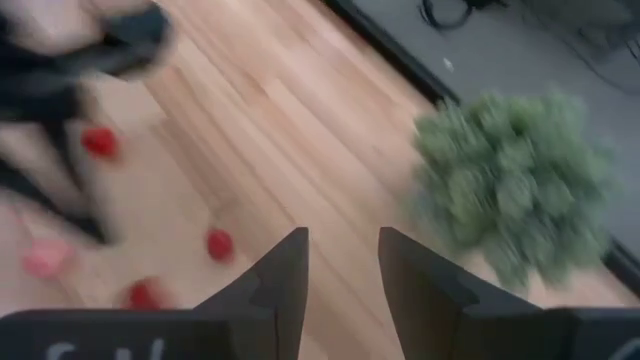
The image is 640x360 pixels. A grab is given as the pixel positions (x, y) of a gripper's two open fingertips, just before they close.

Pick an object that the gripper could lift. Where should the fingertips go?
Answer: [[194, 253], [245, 241]]

